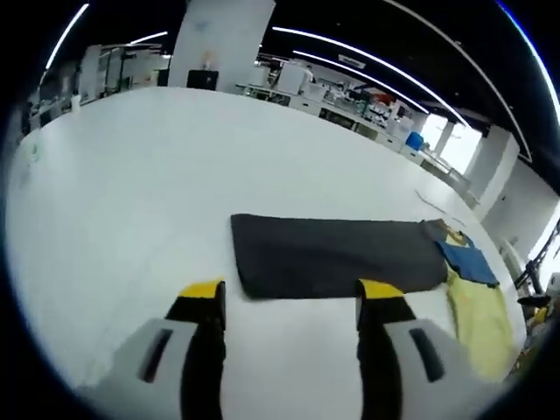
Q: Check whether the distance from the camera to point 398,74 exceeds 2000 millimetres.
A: yes
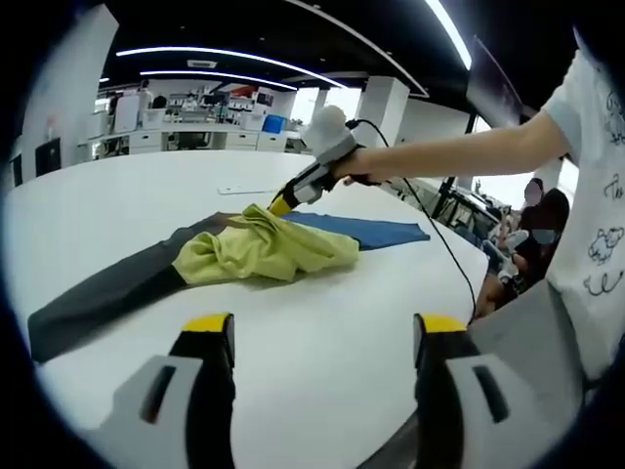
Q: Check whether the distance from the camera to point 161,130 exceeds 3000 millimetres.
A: no
